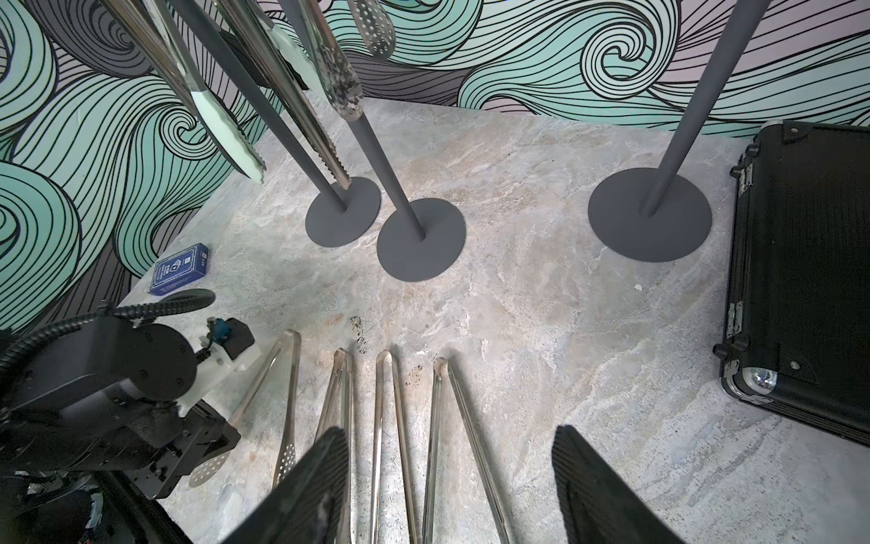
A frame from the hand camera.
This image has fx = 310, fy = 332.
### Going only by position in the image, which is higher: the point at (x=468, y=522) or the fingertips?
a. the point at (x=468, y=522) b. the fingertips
b

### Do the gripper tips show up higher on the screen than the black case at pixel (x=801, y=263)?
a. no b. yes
a

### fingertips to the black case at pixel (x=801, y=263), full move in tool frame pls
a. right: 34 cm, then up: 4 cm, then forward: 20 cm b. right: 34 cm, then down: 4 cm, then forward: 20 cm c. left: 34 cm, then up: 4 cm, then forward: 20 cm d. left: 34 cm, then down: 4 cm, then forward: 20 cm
b

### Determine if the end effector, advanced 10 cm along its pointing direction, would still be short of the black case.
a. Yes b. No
a

